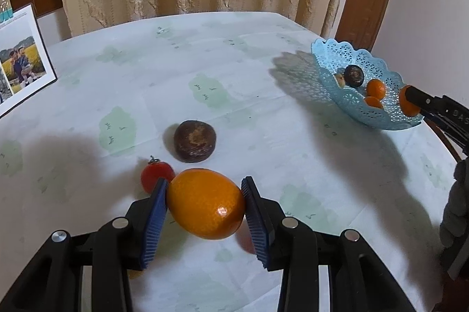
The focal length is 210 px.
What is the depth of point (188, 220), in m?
0.099
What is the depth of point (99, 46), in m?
0.352
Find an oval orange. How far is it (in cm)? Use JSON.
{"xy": [206, 204], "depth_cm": 9.8}
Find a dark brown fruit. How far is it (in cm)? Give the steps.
Location: (194, 140)
Edge pixels: (173, 141), (216, 141)
Span in the image = 216 - 173 = 43 px
Physical span ≈ 3.9 cm
Distance = focal length × physical span / span in the image = 210 × 3.9 / 43 = 19.0 cm
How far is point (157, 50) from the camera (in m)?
0.344
